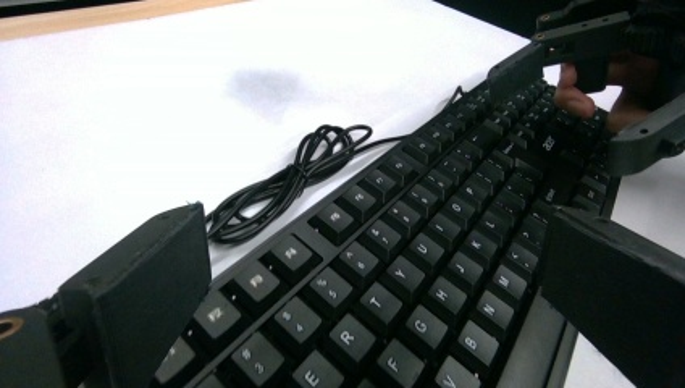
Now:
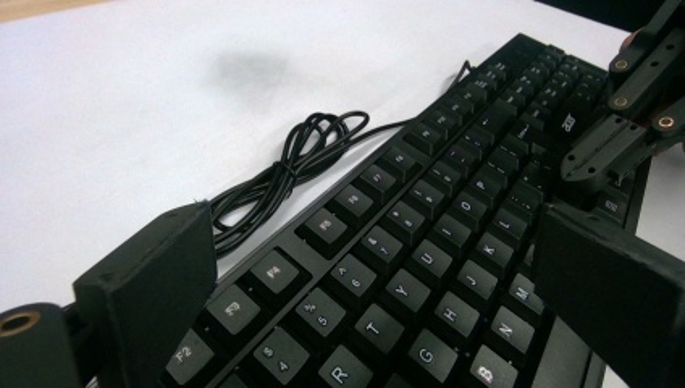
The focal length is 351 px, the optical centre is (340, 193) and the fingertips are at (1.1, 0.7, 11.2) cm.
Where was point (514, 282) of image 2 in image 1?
[497, 271]
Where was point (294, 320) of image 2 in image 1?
[308, 293]
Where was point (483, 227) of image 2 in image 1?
[472, 225]
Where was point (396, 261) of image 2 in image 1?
[396, 249]
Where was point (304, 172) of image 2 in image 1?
[314, 175]
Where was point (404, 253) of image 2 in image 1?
[403, 243]
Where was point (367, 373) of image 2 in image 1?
[371, 337]
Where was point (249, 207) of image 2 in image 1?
[265, 203]
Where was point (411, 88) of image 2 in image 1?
[409, 107]
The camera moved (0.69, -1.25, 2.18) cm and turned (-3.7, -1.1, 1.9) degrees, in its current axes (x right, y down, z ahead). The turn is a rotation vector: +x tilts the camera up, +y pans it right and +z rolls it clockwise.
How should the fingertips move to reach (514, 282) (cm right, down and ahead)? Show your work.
In image 1: (497, 271)
Lens distortion: small
With the camera's turn undone = (497, 271) rotated by (3.7, 1.1, -1.9) degrees = (505, 243)
Disparity in y = 243 - 282 = -39 px
Pixels from centre = 243 - 193 = 50 px
Depth = (focal length * move down - pixels from centre * move ahead) / disparity = (351 * (-1.25) - 50 * 2.18) / (-39) = (-438.75 - 109) / (-39) = -547.75 / (-39) = 14.0 cm
Right of the camera = (x - centre x) * depth / focal length = (514 - 340) * 14.0 / 351 = 6.9 cm
Down from the camera = (y - centre y) * depth / focal length = (282 - 193) * 14.0 / 351 = 3.5 cm
From the fingertips = (right, down, depth) - fingertips = (6.9, 3.5, 14.0) - (1.1, 0.7, 11.2) = (5.8, 2.8, 2.8) cm
Between the fingers? no
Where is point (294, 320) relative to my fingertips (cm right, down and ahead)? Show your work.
In image 1: (308, 293)
Lens distortion: small
With the camera's turn undone = (308, 293) rotated by (3.7, 1.1, -1.9) degrees = (318, 270)
Disparity in y = 270 - 320 = -50 px
Pixels from centre = 270 - 193 = 77 px
Depth = (focal length * move down - pixels from centre * move ahead) / disparity = (351 * (-1.25) - 77 * 2.18) / (-50) = (-438.75 - 167.86) / (-50) = -606.61 / (-50) = 12.1 cm
Right of the camera = (x - centre x) * depth / focal length = (294 - 340) * 12.1 / 351 = -1.6 cm
Down from the camera = (y - centre y) * depth / focal length = (320 - 193) * 12.1 / 351 = 4.4 cm
From the fingertips = (right, down, depth) - fingertips = (-1.6, 4.4, 12.1) - (1.1, 0.7, 11.2) = (-2.7, 3.7, 0.9) cm
Between the fingers? no
